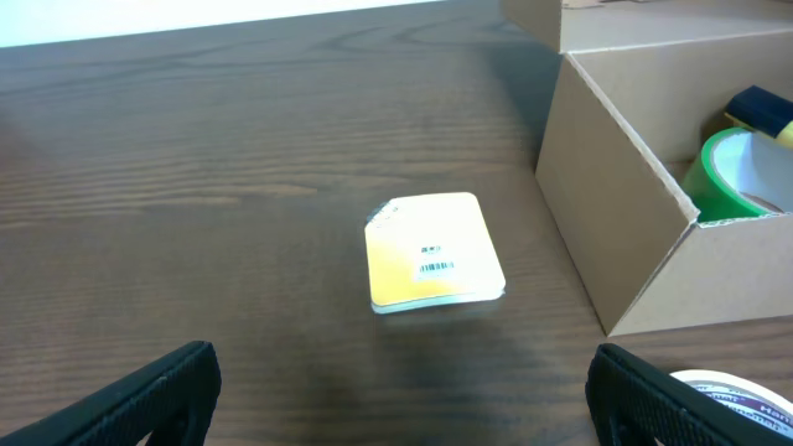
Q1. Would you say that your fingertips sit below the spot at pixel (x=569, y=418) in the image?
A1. no

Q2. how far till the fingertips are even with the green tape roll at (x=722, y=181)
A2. ~13.4 centimetres

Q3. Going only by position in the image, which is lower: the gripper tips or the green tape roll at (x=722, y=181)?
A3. the gripper tips

